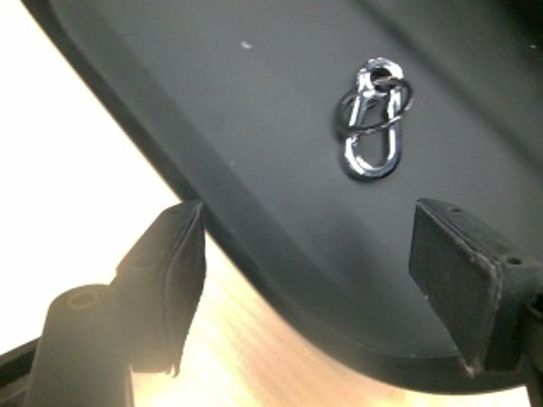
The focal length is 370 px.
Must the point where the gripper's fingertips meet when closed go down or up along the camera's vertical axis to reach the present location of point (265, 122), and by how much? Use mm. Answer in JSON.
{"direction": "up", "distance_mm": 41}

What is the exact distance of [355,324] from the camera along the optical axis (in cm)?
14.9

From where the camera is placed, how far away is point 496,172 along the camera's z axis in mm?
149

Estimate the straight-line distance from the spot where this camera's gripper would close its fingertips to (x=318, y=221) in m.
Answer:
0.042

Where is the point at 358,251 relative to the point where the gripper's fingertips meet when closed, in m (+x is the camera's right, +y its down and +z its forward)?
(0.026, 0.013, 0.039)

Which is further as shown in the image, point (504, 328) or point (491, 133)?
point (491, 133)

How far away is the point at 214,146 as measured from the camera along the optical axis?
0.158 metres

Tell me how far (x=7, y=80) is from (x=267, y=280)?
0.147 m

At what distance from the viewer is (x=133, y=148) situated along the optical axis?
16.0 cm

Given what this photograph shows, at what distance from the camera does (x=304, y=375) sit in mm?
150

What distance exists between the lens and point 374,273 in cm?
15.0

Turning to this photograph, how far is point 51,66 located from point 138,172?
0.064 metres

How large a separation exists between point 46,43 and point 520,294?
199 millimetres

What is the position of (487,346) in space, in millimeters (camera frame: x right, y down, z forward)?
(41, 27, 70)

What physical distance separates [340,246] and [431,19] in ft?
0.341

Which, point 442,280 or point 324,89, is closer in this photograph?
point 442,280

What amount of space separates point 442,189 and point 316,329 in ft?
0.254

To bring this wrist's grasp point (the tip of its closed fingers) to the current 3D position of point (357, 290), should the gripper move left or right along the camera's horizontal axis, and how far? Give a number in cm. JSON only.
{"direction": "right", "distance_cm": 2.5}

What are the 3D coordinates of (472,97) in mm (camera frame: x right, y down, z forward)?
(84, -44, 151)

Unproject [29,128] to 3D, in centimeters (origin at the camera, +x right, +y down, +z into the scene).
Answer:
(-10.8, -3.4, 16.5)

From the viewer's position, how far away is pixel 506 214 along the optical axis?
5.81 inches

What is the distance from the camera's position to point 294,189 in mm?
154

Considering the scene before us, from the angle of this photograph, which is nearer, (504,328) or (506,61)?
(504,328)

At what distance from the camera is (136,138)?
160 mm
